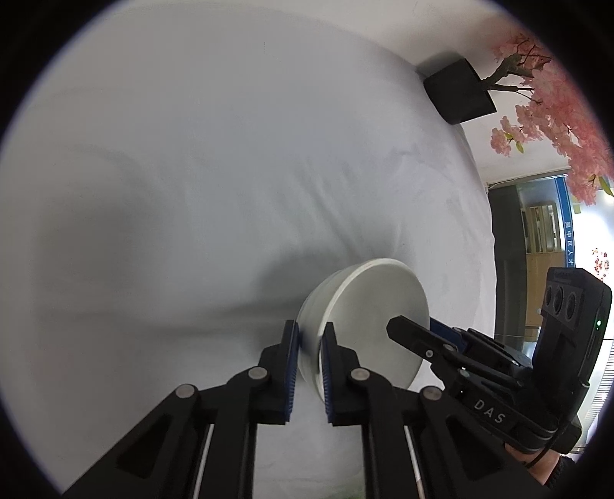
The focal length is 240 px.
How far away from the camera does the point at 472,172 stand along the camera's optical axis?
1.195ft

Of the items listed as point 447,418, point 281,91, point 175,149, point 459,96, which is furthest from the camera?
point 459,96

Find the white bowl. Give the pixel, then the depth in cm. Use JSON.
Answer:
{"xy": [368, 319], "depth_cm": 17.4}

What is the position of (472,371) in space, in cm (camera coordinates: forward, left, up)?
(10.2, -9.5, -6.1)

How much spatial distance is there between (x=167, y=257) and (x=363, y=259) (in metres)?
0.14

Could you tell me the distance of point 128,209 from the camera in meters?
0.10

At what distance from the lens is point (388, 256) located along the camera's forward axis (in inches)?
8.13

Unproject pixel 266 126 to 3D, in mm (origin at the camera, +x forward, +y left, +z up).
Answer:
(151, 30, 102)

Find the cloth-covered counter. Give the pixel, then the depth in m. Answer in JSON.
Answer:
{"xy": [192, 173], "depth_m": 0.125}

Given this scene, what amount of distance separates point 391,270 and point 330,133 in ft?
0.41

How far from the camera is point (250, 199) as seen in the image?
144 millimetres

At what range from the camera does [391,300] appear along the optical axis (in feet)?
0.55

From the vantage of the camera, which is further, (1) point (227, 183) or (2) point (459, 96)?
(2) point (459, 96)

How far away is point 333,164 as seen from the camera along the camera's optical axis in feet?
0.59

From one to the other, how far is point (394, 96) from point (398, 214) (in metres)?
0.18

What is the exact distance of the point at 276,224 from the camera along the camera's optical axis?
0.15 m

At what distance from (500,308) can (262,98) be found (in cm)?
258.7

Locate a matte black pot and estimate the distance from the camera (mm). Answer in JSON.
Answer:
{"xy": [459, 92], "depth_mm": 272}

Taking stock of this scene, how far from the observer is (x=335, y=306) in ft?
0.54
